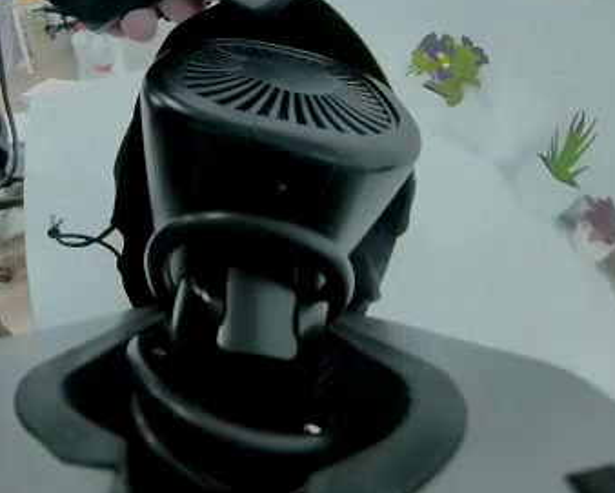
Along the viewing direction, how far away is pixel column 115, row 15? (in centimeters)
7.1 centimeters
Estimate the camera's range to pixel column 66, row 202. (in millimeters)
188 millimeters
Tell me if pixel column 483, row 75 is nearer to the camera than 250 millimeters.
no
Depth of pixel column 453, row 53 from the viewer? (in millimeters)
335 millimeters
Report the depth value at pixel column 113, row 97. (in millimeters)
295 millimeters
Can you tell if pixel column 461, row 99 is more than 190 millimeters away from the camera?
yes
